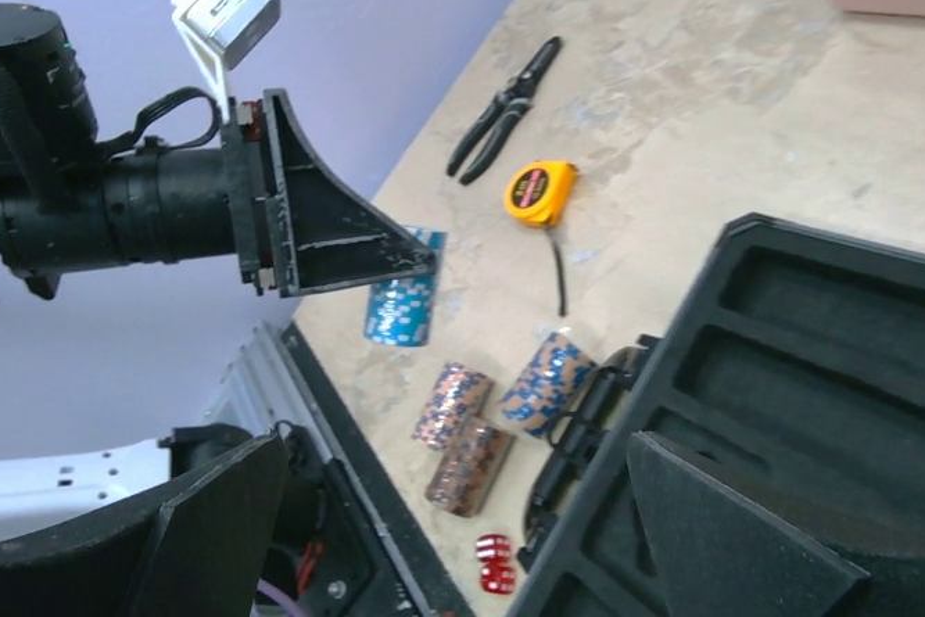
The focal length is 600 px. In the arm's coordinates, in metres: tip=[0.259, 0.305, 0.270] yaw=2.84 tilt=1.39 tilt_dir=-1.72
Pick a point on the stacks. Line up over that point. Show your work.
Stacks: at (469, 465)
Where the gripper would land: (774, 573)
Offset right in the picture ≈ -0.173 m
Offset up in the picture ≈ 0.088 m
Picture right, in the arm's axes = (cos(yaw), sin(yaw)) = (cos(2.84), sin(2.84)) = (-0.955, 0.297)
Picture up, in the arm's axes = (-sin(yaw), cos(yaw)) = (-0.297, -0.955)
Move = offset right × picture right + offset up × picture up = -0.173 × (-0.955, 0.297) + 0.088 × (-0.297, -0.955) = (0.139, -0.135) m
New position = tip + move = (0.259, 0.305) + (0.139, -0.135) = (0.398, 0.170) m
Length of the move = √(0.139² + (-0.135)²) = 0.194 m
Lined up already (within 0.02 m)? 0.194 ≥ 0.02, so no
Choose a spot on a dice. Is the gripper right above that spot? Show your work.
Dice: at (495, 555)
Where the gripper would land: (774, 573)
Offset right in the picture ≈ -0.170 m
Offset up in the picture ≈ 0.030 m
Picture right, in the arm's axes = (cos(yaw), sin(yaw)) = (cos(2.84), sin(2.84)) = (-0.955, 0.297)
Picture up, in the arm's axes = (-sin(yaw), cos(yaw)) = (-0.297, -0.955)
Move = offset right × picture right + offset up × picture up = -0.170 × (-0.955, 0.297) + 0.030 × (-0.297, -0.955) = (0.153, -0.079) m
New position = tip + move = (0.259, 0.305) + (0.153, -0.079) = (0.412, 0.226) m
Length of the move = √(0.153² + (-0.079)²) = 0.172 m
Lined up (within 0.02 m)? 0.172 ≥ 0.02, so no
